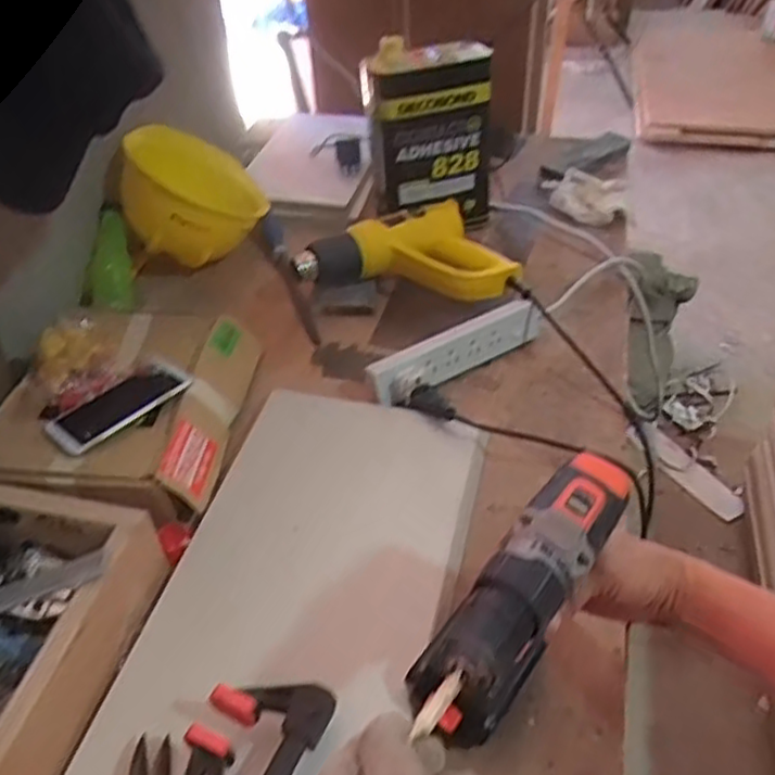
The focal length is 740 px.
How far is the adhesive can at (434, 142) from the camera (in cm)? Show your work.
Opposite edges: (467, 41), (467, 225)
Physical size across the line of sight ~ 27.0 cm
Size in the image = 225 - 41 = 184 px
Distance = focal length * physical size / size in the image = 740 * 27.0 / 184 = 108.6 cm
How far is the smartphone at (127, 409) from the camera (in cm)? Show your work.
Opposite edges: (54, 443), (182, 371)
Physical size across the line of sight ~ 15.4 cm
Size in the image = sqrt((182 - 54)**2 + (443 - 371)**2) = 147 px
Distance = focal length * physical size / size in the image = 740 * 15.4 / 147 = 77.5 cm
